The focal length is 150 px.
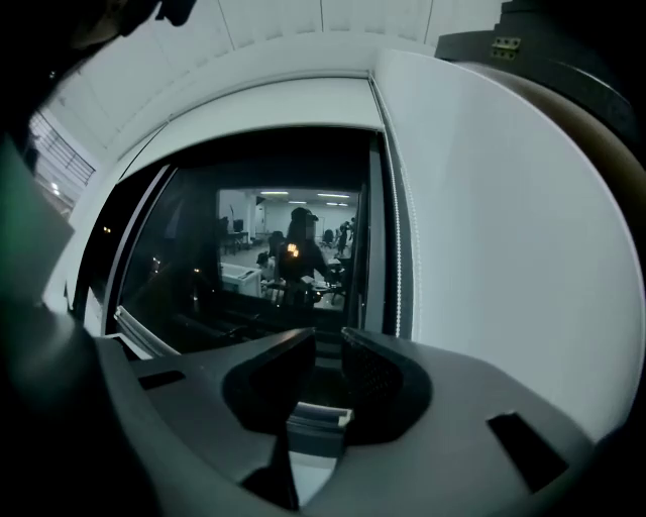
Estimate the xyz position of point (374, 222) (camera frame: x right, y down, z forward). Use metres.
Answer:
(0.105, -0.067, 0.302)

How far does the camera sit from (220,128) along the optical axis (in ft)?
1.30

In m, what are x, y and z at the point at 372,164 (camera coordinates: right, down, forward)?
(0.132, -0.245, 0.365)

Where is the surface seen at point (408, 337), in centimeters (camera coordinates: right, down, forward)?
(12.8, 12.5, 19.8)

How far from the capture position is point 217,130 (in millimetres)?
397

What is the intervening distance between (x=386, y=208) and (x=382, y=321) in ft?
0.76

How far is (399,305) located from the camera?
219 millimetres

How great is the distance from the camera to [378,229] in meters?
0.29

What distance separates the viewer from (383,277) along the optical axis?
0.858ft

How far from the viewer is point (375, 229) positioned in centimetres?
29.5

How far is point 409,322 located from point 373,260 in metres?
0.12

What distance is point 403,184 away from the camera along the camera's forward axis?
0.988 ft

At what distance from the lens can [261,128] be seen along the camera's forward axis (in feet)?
1.27

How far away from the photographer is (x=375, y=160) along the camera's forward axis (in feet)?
1.22

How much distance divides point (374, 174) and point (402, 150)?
3.87 inches
